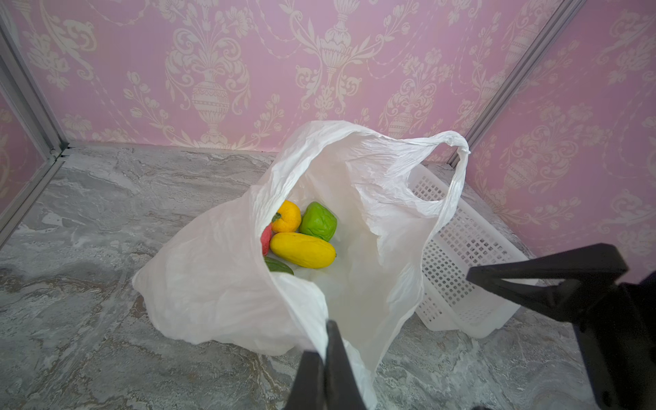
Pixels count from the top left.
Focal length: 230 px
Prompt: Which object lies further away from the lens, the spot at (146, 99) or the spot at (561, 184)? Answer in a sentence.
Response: Depth comparison of the spot at (146, 99) and the spot at (561, 184): the farther is the spot at (561, 184).

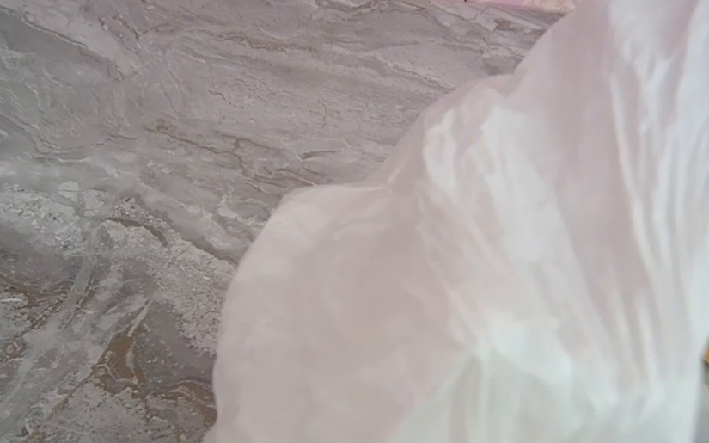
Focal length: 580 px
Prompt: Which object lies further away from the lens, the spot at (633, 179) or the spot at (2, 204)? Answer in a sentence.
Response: Depth comparison of the spot at (633, 179) and the spot at (2, 204): the farther is the spot at (2, 204).

